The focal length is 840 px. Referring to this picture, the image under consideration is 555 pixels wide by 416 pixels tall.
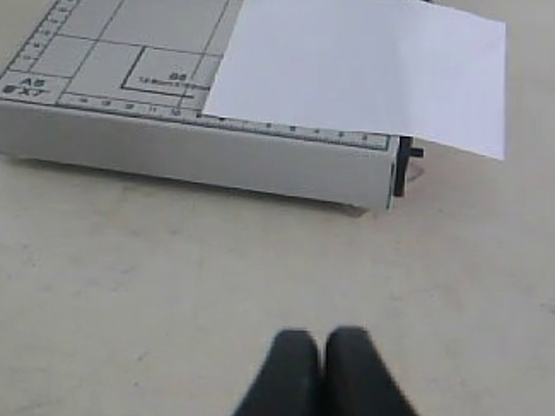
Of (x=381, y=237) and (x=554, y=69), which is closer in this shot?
(x=381, y=237)

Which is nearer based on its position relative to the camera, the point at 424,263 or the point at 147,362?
the point at 147,362

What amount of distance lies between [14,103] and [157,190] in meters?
0.070

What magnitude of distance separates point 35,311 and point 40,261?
25 mm

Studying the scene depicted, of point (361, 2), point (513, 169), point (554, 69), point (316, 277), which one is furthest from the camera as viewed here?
point (554, 69)

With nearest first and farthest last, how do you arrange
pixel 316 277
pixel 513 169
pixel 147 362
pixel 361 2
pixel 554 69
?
pixel 147 362, pixel 316 277, pixel 513 169, pixel 361 2, pixel 554 69

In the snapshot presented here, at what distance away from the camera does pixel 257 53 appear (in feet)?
1.258

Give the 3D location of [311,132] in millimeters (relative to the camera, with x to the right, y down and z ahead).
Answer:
(14, -31, 345)

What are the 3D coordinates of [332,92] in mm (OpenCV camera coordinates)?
(24, -50, 362)

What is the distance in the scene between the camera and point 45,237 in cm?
35.8

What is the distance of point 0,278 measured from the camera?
1.127 feet

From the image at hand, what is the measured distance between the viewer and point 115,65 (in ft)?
1.244

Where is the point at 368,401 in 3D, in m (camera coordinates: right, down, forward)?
(0.010, 0.022, 0.096)

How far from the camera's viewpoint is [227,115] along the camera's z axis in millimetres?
353

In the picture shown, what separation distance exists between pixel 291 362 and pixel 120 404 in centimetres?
21.2

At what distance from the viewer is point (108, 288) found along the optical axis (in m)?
0.339

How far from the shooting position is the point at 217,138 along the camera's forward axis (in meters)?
0.349

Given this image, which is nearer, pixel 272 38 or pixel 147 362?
pixel 147 362

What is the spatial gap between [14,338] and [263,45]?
167 millimetres

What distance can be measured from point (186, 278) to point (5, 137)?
0.106 metres

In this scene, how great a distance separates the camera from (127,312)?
1.087 ft

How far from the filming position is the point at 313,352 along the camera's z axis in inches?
4.31

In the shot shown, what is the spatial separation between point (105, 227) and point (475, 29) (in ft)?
0.652
